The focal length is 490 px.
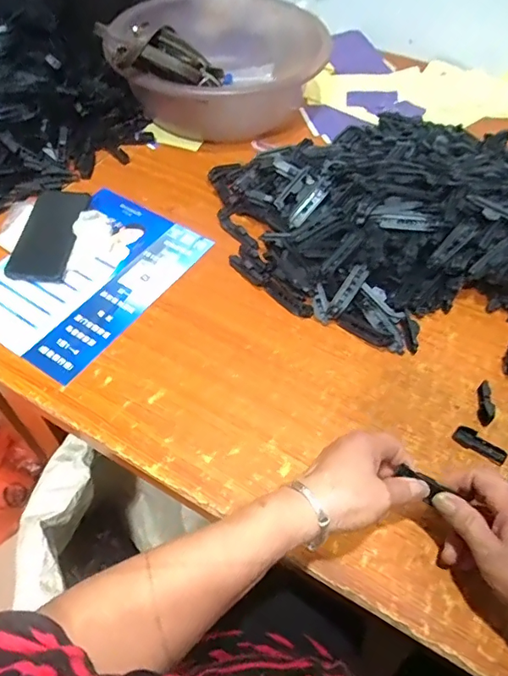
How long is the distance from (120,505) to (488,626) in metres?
0.632

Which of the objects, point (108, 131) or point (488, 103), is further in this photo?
point (488, 103)

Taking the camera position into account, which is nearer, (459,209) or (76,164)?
(459,209)

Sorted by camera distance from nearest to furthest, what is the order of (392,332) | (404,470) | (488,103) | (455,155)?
(404,470) → (392,332) → (455,155) → (488,103)

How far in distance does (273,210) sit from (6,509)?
0.741m

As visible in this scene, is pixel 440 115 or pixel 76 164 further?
pixel 440 115

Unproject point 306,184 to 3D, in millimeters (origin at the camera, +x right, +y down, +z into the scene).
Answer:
(72, -209, 669)

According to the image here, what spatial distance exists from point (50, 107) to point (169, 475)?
618 millimetres

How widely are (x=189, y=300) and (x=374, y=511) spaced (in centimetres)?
34.3

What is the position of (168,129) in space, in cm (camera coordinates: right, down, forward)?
(-14.5, -35.0, 81.4)

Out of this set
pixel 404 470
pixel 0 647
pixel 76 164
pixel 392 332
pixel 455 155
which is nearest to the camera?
pixel 0 647

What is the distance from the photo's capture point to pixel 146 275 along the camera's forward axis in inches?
24.94

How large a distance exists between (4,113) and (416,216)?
598 millimetres

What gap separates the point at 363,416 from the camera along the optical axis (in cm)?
52.4

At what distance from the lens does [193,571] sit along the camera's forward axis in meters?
0.301

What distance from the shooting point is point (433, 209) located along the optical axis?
24.17 inches

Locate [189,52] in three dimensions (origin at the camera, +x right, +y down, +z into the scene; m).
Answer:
(-0.092, -0.404, 0.689)

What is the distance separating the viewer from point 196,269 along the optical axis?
0.645 metres

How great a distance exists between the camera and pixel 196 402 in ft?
1.713

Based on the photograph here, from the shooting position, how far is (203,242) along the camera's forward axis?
2.192ft

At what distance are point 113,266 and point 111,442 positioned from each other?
25.4 cm

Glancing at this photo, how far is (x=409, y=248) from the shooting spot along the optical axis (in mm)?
581

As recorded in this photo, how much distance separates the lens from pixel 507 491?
396mm
